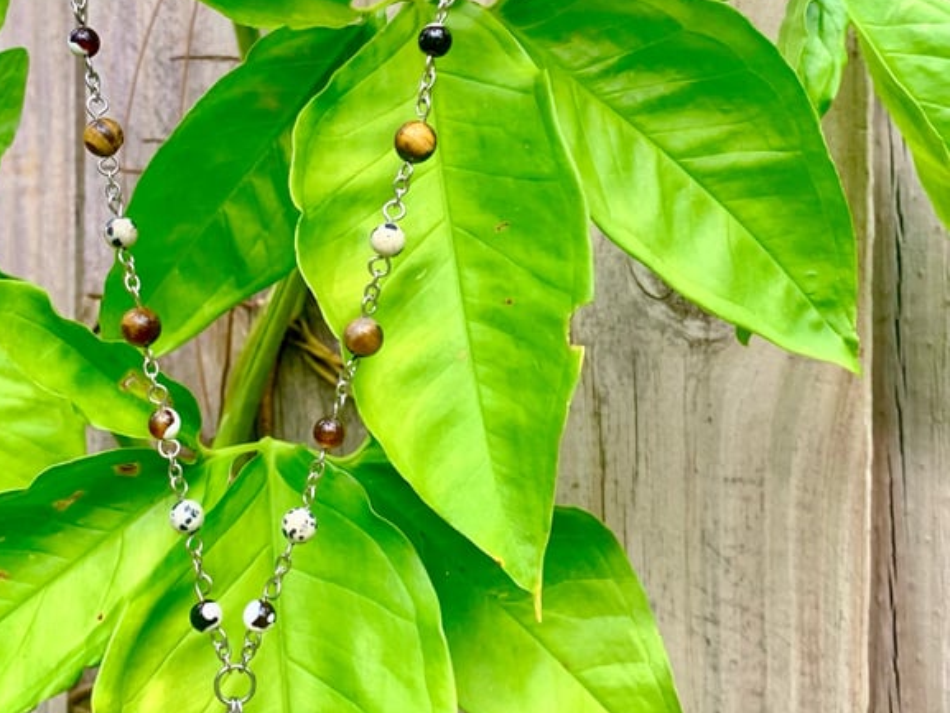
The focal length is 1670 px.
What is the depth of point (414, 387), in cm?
34.8
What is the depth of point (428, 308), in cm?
35.5
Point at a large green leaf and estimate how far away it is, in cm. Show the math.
Pixel: (456, 275)
Edge pixels: (412, 9), (526, 587)
Span in pixels = sqrt((526 - 412)**2 + (587 - 9)**2) = 589 px
Real span ~ 12.4 cm
Depth = focal length * real span / span in pixels = 1670 * 12.4 / 589 = 35.2 cm
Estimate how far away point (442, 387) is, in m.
0.346
